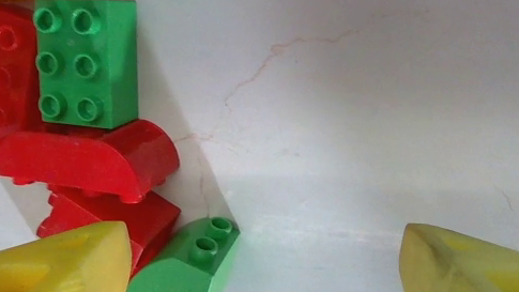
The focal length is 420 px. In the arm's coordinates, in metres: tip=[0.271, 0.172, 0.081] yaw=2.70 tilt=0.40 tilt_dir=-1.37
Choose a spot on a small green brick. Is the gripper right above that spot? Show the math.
Small green brick: pixel (182, 275)
Where the gripper would land: (309, 156)
Offset right in the picture ≈ -0.039 m
Offset up in the picture ≈ -0.036 m
Picture right, in the arm's axes = (cos(yaw), sin(yaw)) = (cos(2.70), sin(2.70)) = (-0.904, 0.427)
Picture up, in the arm's axes = (-sin(yaw), cos(yaw)) = (-0.427, -0.904)
Move = offset right * picture right + offset up * picture up = -0.039 * (-0.904, 0.427) + (-0.036) * (-0.427, -0.904) = (0.051, 0.016) m
Goal = tip + move = (0.271, 0.172) + (0.051, 0.016) = (0.322, 0.188) m
Distance to move = sqrt(0.051^2 + 0.016^2) = 0.053 m
Lined up (within 0.02 m)? 0.053 >= 0.02, so no
